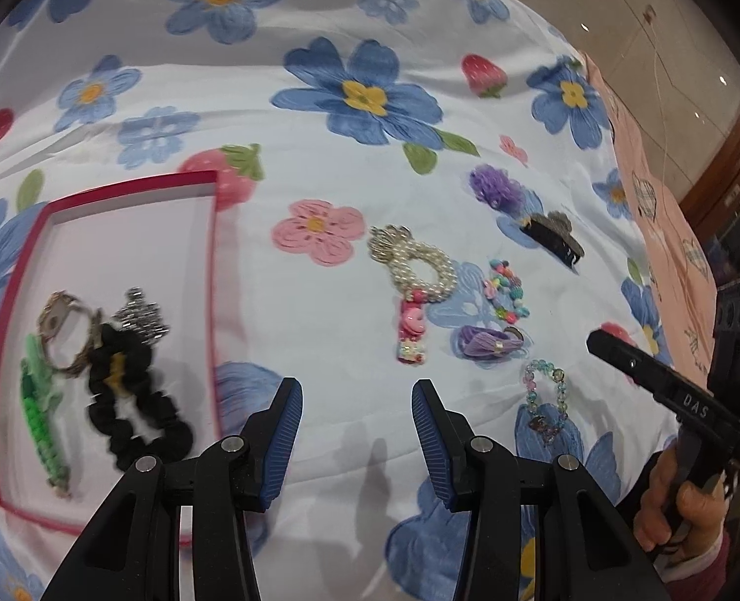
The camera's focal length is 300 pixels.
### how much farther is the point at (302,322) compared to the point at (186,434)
approx. 7.1 cm

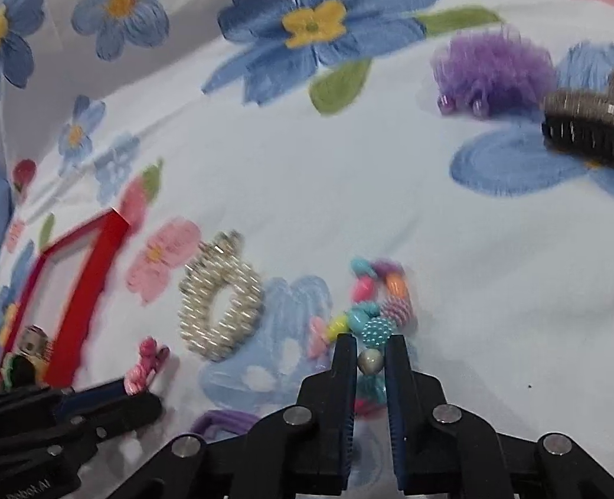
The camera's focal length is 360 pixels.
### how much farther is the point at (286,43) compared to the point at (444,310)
approx. 23.3 cm

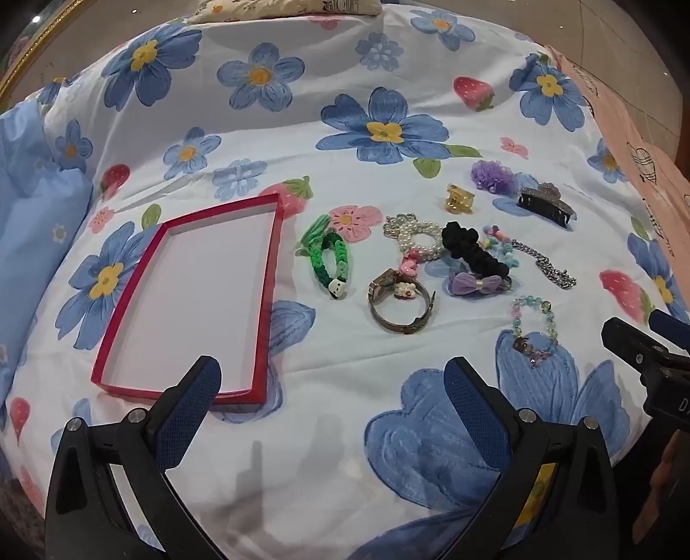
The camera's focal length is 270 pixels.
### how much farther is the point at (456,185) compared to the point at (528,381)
approx. 21.0 cm

